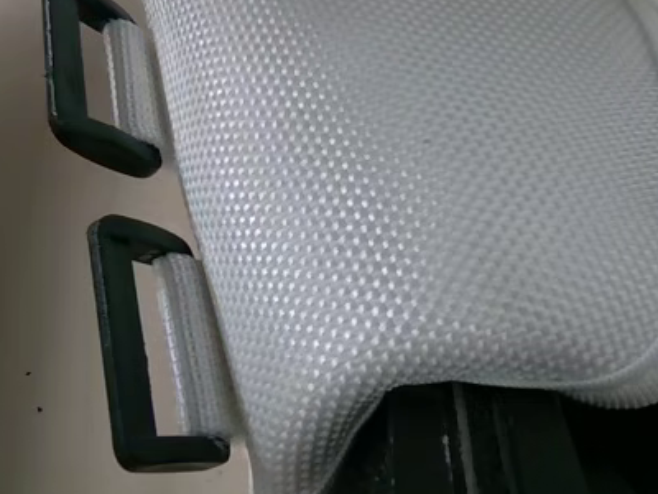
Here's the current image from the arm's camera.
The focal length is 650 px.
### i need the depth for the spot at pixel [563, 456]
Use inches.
2.3

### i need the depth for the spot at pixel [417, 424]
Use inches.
2.5

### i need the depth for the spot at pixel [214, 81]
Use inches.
3.6

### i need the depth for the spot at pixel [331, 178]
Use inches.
3.1

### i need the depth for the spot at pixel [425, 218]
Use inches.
2.8

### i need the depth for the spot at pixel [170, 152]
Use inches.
4.0

